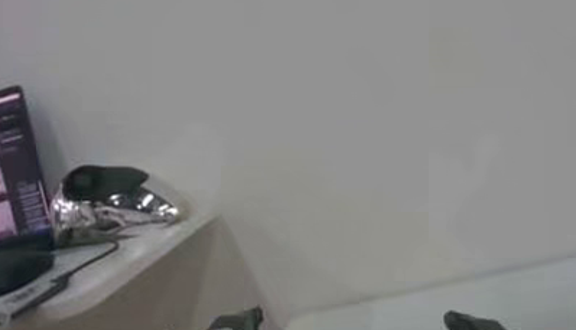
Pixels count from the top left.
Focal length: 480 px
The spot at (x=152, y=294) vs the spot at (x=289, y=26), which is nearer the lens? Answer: the spot at (x=289, y=26)
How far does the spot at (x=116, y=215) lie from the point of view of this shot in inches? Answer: 27.3 inches
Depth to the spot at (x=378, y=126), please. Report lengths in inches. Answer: 26.9 inches
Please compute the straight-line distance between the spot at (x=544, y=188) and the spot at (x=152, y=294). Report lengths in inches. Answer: 25.0 inches
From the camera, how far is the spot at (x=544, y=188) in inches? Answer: 25.5 inches
